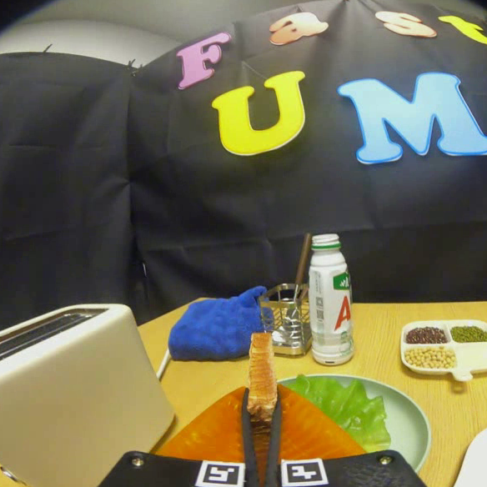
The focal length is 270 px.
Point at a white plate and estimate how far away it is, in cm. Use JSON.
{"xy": [406, 418], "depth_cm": 20.3}
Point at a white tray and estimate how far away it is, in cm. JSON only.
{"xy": [479, 355], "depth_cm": 27.9}
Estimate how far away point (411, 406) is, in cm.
20.7
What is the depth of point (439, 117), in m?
0.427
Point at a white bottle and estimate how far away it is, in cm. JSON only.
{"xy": [328, 273], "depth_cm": 34.4}
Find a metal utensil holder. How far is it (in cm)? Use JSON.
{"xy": [283, 301], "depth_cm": 41.8}
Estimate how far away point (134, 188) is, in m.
0.962
